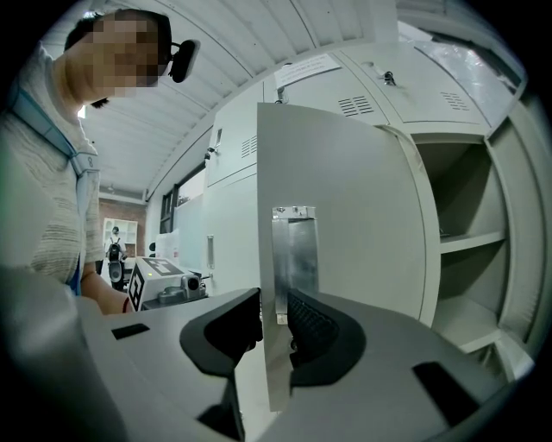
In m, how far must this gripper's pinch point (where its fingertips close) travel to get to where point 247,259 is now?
0.210

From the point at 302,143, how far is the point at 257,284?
11.16 inches

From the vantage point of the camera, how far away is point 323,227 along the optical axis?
0.382 ft

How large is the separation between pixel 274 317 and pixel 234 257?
0.812 ft

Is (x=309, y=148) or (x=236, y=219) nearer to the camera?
(x=309, y=148)

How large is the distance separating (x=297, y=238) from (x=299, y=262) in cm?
2.1

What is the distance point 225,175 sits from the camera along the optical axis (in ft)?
1.272

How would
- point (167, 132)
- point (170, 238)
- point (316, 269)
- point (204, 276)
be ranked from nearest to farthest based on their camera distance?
point (316, 269)
point (204, 276)
point (170, 238)
point (167, 132)

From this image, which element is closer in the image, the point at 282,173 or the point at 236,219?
the point at 282,173

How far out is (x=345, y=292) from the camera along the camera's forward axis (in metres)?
0.110

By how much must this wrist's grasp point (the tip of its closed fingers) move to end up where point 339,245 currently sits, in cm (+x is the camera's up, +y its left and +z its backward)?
(3.2, -7.0, -0.8)

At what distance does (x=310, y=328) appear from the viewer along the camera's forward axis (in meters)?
0.068

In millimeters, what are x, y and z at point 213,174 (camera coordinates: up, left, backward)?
(173, 214, -430)

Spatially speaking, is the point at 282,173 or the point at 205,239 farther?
the point at 205,239

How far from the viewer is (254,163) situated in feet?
1.061

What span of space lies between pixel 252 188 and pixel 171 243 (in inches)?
55.56

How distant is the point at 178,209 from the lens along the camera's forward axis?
2.419 m

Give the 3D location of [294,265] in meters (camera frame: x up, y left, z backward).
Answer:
(-0.038, -0.019, -0.113)

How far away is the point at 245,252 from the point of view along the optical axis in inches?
12.23

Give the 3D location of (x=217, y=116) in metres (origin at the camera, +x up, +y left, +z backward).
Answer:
(0.519, 0.268, -0.499)

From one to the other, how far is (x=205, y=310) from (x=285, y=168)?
0.429 feet

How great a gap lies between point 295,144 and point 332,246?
110 millimetres

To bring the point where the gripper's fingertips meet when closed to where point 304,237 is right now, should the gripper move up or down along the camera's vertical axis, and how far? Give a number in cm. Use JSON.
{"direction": "up", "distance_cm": 4.0}

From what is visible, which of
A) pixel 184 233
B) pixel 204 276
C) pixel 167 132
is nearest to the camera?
pixel 204 276

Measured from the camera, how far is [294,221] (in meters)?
0.117

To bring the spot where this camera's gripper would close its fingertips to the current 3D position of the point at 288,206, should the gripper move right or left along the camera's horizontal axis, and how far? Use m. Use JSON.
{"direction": "right", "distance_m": 0.021}

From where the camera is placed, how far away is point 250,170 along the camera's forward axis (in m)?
0.330
